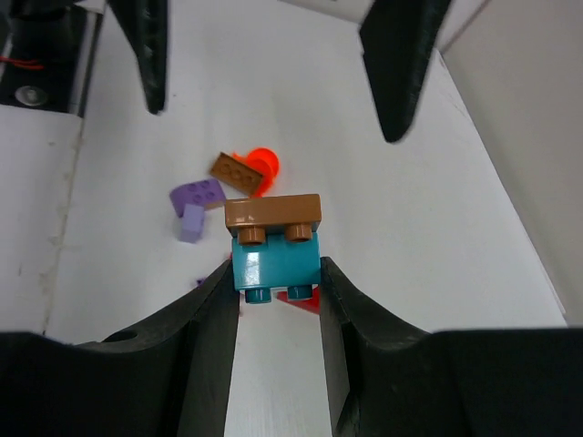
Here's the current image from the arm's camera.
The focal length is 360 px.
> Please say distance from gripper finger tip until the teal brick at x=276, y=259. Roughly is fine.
0.02 meters
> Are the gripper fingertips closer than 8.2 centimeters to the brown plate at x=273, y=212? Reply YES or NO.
YES
